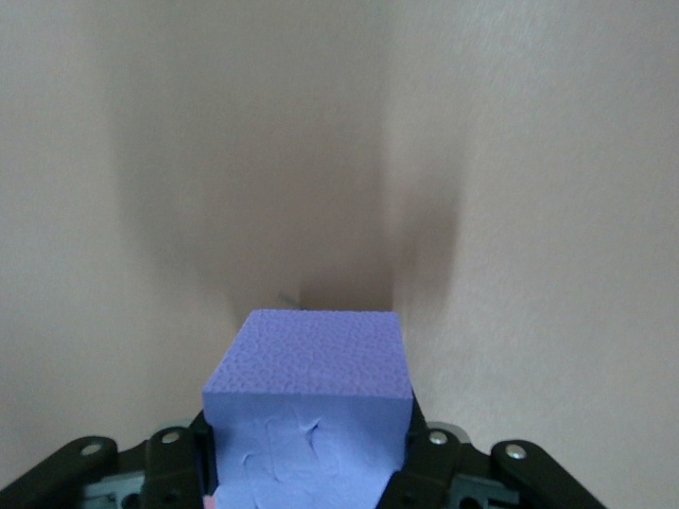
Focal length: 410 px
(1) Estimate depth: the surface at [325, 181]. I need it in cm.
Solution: 17.2 centimeters
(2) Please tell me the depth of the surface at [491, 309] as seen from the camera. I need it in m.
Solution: 0.175 meters
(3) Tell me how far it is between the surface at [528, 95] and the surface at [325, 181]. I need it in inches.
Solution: 3.4 inches
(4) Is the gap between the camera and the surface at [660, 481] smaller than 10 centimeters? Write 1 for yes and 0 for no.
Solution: 0
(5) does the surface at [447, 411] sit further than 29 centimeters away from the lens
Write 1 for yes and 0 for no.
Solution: 0
